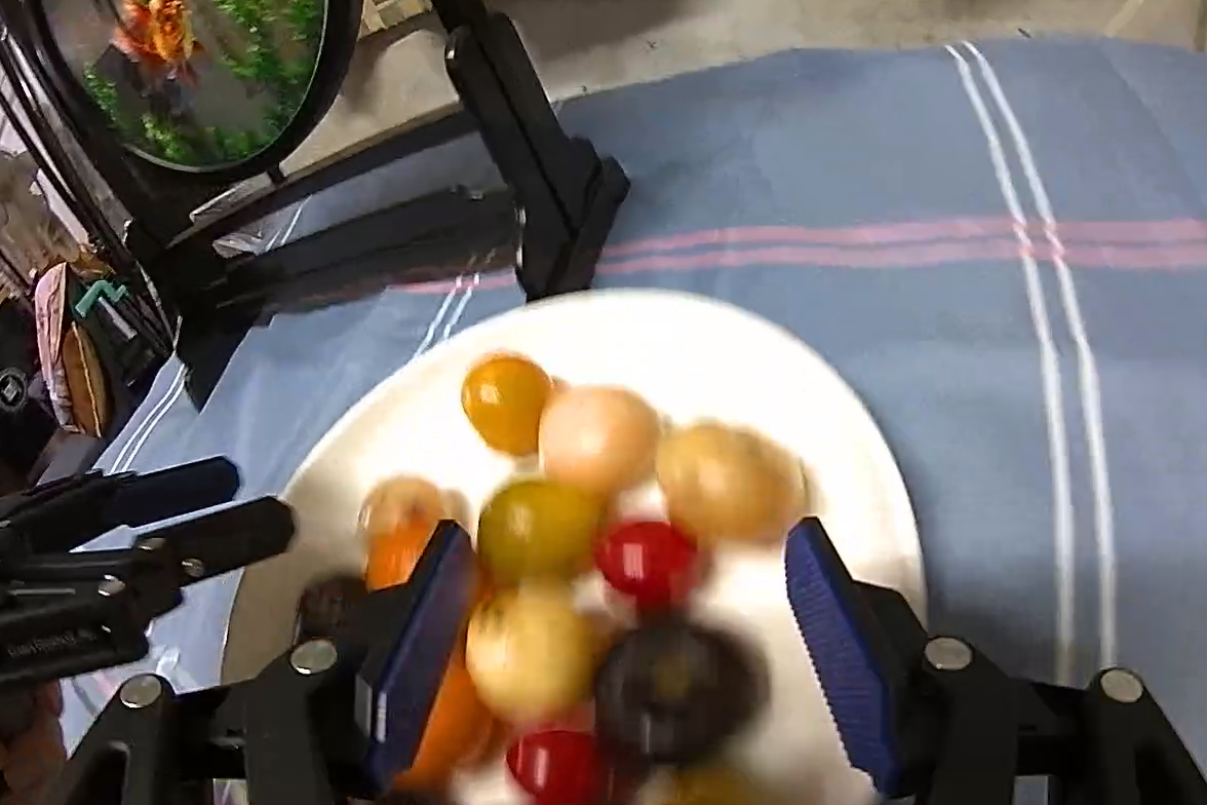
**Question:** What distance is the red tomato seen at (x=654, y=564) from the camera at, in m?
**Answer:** About 0.174 m.

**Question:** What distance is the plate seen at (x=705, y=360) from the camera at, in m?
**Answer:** About 0.225 m.

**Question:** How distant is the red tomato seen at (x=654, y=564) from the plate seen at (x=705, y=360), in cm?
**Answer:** About 8.0 cm.

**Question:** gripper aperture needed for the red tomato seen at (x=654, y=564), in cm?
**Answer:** About 3.0 cm.

